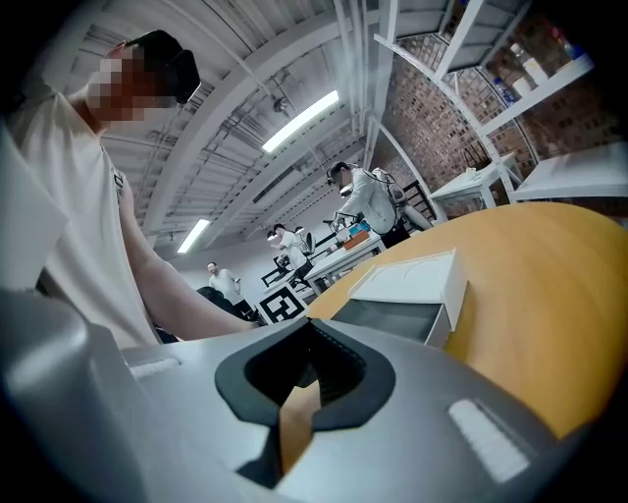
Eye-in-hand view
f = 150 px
<question>What is the depth value of the surface at x=351, y=206? Use millimeters. Digits only.</question>
<answer>1126</answer>
<question>Quick check: how far is the surface at x=358, y=206 from the box near x=412, y=286? Use millimeters. Digits only.</question>
<answer>948</answer>
<question>How far into the scene is the surface at x=358, y=206, counting from the camera? Use millimeters. Digits only.</question>
<answer>1132</answer>
<question>how far is it the surface at x=351, y=206 to the surface at x=382, y=200
Use millimeters. Digits only.</question>
<answer>299</answer>
<question>camera to the surface at x=386, y=261 distance pls
Use millimeters. Digits only.</question>
<answer>615</answer>
<question>From where this photo was taken, how far away is the surface at x=382, y=200? Use millimeters. Digits only.</question>
<answer>1172</answer>
